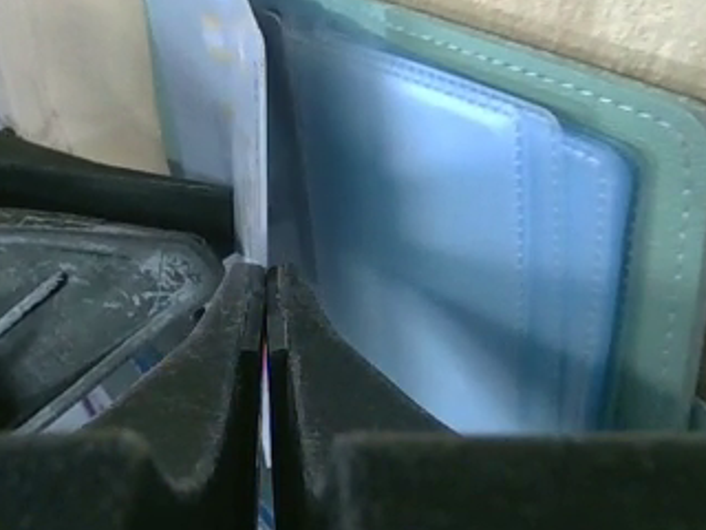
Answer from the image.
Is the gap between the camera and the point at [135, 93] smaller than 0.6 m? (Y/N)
Y.
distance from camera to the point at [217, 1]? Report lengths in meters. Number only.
0.174
